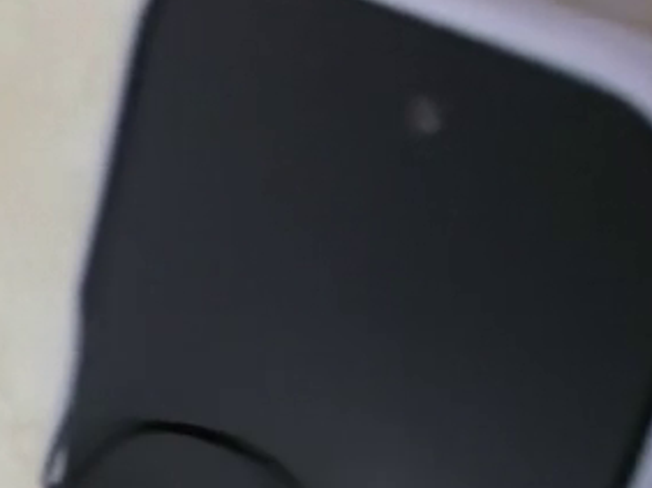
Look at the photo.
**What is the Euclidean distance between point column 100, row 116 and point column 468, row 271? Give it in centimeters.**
approximately 6.6cm

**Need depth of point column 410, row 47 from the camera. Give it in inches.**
approximately 3.5in

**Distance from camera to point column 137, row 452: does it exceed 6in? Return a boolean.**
false

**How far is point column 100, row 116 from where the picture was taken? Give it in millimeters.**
approximately 138mm

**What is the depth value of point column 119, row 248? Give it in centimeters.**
approximately 11.6cm

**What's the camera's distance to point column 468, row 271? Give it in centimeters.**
approximately 8.6cm

